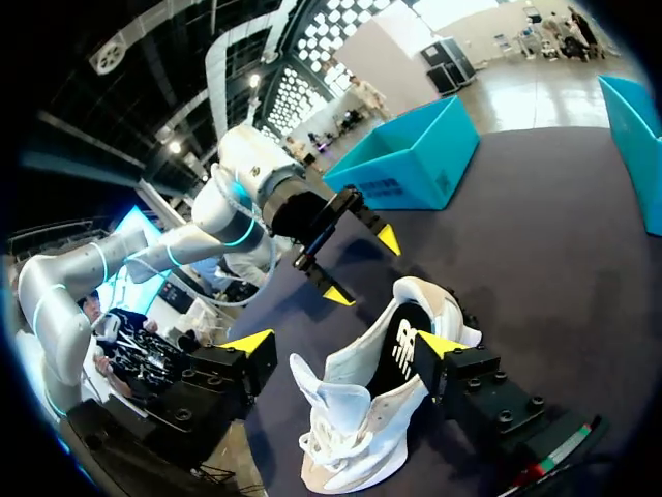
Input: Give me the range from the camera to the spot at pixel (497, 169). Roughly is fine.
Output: approximately 0.35 metres
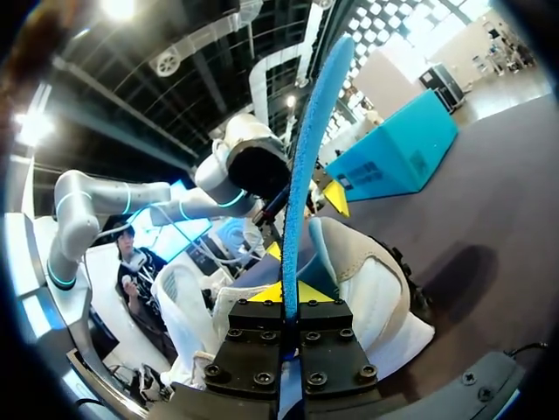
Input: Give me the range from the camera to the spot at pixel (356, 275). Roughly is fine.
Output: approximately 0.10 metres
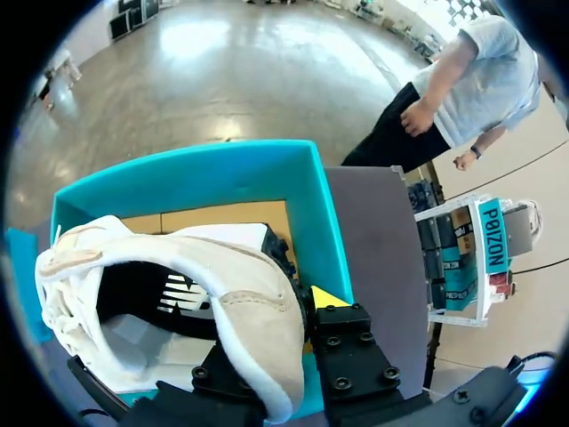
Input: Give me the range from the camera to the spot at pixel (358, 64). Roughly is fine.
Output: approximately 2.03 metres
